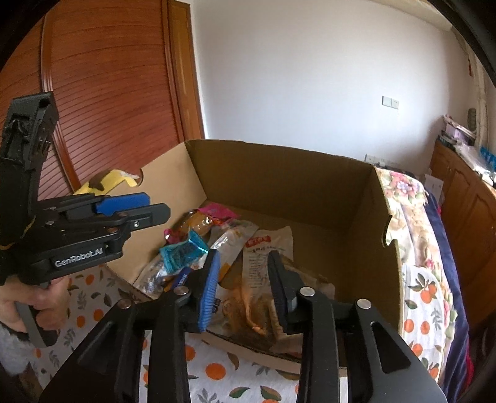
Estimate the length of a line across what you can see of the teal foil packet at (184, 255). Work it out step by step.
True span ≈ 3.3 cm
Edges: (177, 243), (190, 265)
Apparent span = √((190 − 177)² + (265 − 243)²) = 26 px
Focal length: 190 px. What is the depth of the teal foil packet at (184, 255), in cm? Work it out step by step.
Depth = focal length × true span / apparent span = 190 × 3.3 / 26 = 24.1 cm
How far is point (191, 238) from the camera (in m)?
0.235
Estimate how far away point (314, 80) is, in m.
1.332
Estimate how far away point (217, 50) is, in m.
1.456
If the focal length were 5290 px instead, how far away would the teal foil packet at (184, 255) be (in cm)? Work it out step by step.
Depth = focal length × true span / apparent span = 5290 × 3.3 / 26 = 671.4 cm
